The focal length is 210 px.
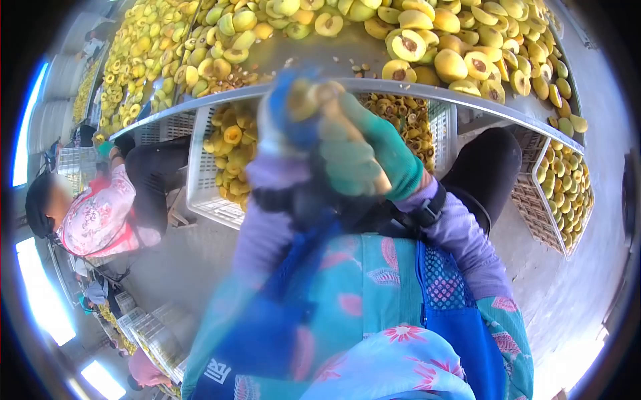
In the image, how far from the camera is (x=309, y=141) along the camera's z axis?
257mm

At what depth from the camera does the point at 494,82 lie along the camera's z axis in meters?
0.248

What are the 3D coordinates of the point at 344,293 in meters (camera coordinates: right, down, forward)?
(0.019, 0.097, 0.200)

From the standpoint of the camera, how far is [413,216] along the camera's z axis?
0.252m

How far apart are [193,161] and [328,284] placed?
2.249 ft

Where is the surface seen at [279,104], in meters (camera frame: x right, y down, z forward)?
(-0.062, -0.127, 0.244)

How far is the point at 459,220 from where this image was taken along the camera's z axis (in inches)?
9.04

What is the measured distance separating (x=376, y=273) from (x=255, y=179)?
0.617 feet

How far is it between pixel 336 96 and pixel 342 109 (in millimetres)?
18

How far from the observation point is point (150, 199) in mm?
603

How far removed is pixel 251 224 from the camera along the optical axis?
279mm

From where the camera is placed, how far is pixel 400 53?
0.266 meters

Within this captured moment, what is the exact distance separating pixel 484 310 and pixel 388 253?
0.145 m

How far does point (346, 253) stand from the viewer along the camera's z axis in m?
0.244

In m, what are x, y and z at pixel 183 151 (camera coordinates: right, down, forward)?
(-0.577, -0.201, 0.666)

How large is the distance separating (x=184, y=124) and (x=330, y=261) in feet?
3.354

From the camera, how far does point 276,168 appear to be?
0.827 feet
